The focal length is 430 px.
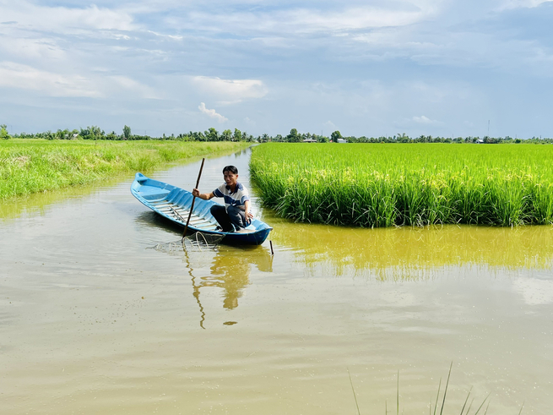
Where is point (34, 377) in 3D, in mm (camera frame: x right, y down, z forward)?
(-1590, 1114, 2844)

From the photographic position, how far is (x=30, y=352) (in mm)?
3188

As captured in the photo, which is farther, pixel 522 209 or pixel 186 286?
pixel 522 209

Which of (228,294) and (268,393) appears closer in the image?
(268,393)

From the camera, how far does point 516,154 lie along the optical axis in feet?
58.7

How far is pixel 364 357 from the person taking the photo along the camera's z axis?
3121 millimetres

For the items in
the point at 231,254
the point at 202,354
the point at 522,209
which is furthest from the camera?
the point at 522,209

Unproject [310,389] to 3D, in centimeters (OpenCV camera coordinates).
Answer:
(21, 114, 273)

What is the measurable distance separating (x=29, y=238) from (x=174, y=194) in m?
3.68

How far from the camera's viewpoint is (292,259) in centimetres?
586

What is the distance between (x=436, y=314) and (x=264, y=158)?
14.8 meters

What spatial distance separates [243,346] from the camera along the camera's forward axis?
328cm

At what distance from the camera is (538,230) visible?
764 cm

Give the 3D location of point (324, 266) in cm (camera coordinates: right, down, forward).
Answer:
(61, 75, 552)

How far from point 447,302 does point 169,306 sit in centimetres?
271

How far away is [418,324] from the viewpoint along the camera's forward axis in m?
3.71

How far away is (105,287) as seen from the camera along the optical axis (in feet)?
15.1

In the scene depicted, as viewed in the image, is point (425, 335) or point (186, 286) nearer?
point (425, 335)

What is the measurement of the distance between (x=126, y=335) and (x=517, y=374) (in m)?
2.87

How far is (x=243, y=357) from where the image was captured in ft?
10.2

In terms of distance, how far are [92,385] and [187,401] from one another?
2.15 ft

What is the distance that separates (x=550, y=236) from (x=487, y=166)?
4.54m

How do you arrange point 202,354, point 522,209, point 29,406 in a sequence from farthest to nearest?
point 522,209
point 202,354
point 29,406
